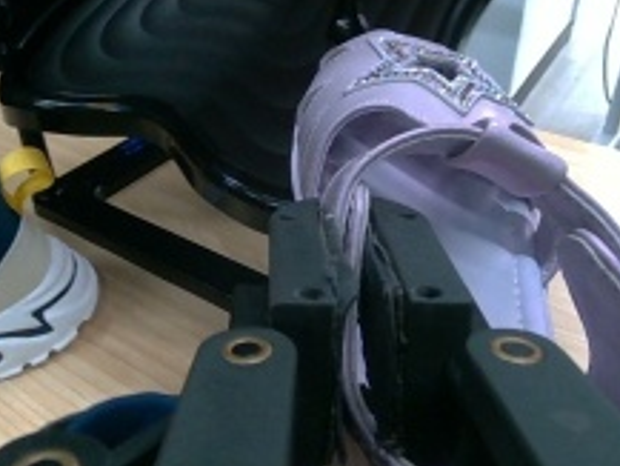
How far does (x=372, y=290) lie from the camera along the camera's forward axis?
92 mm

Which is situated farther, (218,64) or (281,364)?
(218,64)

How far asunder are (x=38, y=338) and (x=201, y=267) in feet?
0.332

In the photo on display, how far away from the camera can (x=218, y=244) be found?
1.364 ft

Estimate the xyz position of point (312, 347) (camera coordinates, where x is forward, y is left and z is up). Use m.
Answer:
(0.079, 0.000, -0.014)

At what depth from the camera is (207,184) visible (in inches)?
11.72

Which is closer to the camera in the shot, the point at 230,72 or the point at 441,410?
the point at 441,410

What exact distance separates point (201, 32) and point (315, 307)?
322 mm

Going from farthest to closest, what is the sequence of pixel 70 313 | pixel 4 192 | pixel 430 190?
pixel 70 313 > pixel 4 192 > pixel 430 190

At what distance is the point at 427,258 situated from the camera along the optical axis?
0.289 feet

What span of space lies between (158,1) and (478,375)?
0.383 meters

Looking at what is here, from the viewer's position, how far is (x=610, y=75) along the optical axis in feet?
6.038

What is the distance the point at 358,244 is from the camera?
0.101 metres

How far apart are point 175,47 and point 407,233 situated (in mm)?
307

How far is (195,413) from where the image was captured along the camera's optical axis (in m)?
0.061

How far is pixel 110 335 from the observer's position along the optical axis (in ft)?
1.152

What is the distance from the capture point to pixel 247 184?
0.285 m

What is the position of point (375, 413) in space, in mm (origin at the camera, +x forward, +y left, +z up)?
(88, -9, -25)

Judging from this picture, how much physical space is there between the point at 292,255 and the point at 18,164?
262mm

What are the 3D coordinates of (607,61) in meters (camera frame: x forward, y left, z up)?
(1.815, -0.865, 0.500)

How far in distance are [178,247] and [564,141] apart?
1.092 feet

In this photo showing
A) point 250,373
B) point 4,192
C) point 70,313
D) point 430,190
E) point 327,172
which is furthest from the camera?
point 70,313
